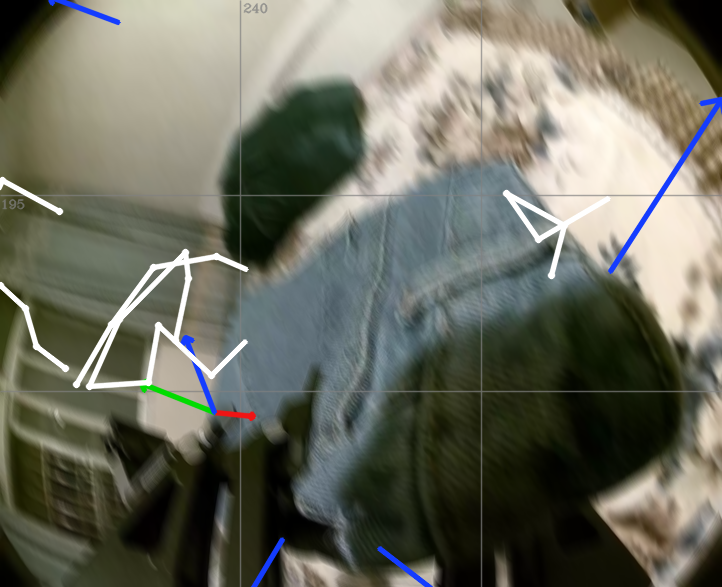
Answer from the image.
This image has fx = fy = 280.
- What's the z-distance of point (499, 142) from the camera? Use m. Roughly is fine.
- 0.27 meters
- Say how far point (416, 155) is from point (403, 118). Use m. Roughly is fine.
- 0.13 meters
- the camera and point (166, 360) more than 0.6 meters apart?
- yes
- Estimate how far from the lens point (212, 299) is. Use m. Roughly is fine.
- 1.49 meters
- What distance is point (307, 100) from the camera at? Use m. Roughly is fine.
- 0.67 meters
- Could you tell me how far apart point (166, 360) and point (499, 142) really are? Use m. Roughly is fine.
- 1.75 meters
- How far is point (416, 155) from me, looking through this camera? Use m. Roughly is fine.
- 0.40 meters
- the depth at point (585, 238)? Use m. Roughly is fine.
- 0.19 meters
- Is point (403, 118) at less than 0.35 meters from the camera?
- no
